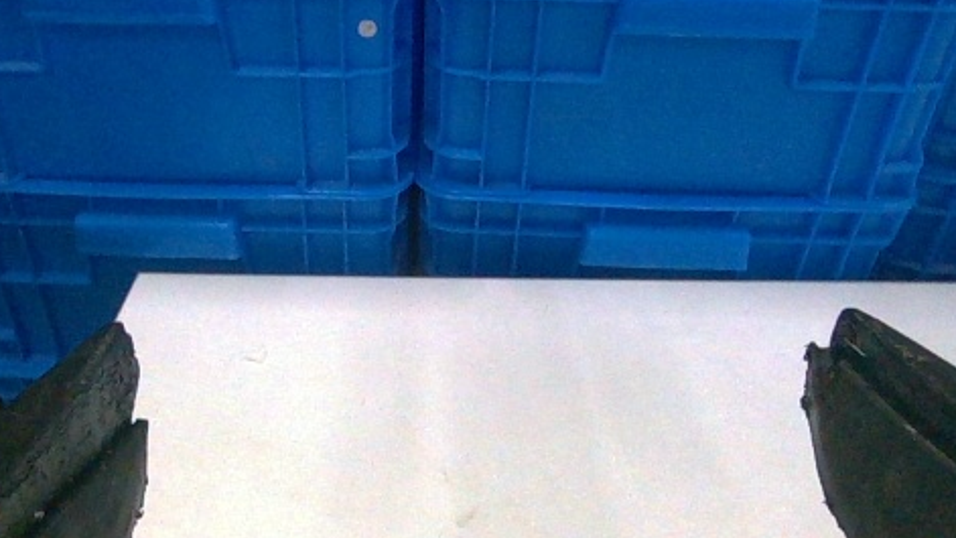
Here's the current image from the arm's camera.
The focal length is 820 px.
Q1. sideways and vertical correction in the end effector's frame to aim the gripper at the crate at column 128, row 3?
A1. left: 15.3 cm / down: 7.4 cm

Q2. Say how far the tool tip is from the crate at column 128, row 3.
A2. 37.8 cm

